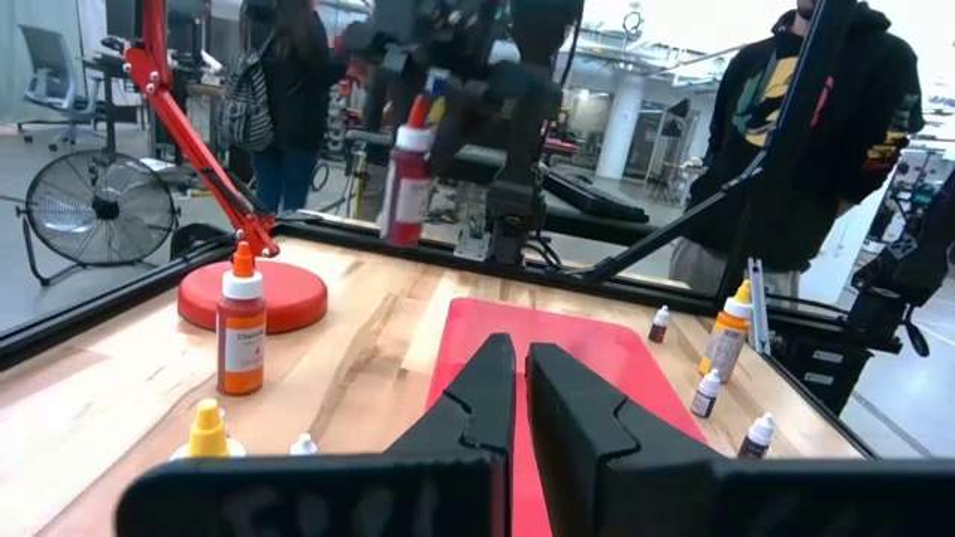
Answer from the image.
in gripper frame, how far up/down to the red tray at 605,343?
The TCP, moving up or down in the gripper's frame to center on the red tray at 605,343, needs to go 17.3 centimeters down.
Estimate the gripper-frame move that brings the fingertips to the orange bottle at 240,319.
Go 19.1 centimeters left, 10.0 centimeters down and 22.9 centimeters forward.
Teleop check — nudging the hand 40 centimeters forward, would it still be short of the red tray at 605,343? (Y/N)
N
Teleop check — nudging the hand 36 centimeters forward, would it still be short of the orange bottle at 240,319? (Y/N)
N
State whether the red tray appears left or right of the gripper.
Right, no doubt.
